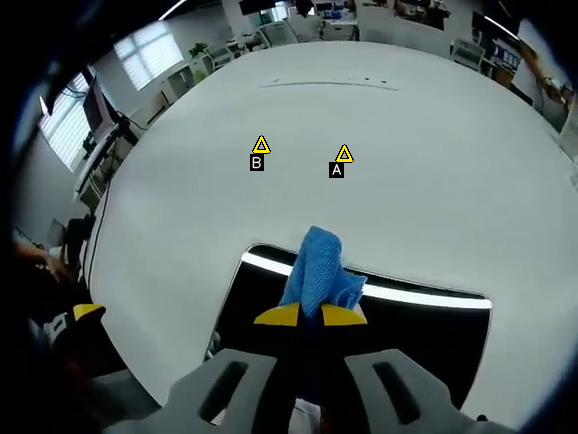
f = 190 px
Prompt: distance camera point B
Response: Estimated at 9.3 inches.

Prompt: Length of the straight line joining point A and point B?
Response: Approximately 4.3 inches.

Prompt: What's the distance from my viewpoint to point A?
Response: It's about 7.9 inches away.

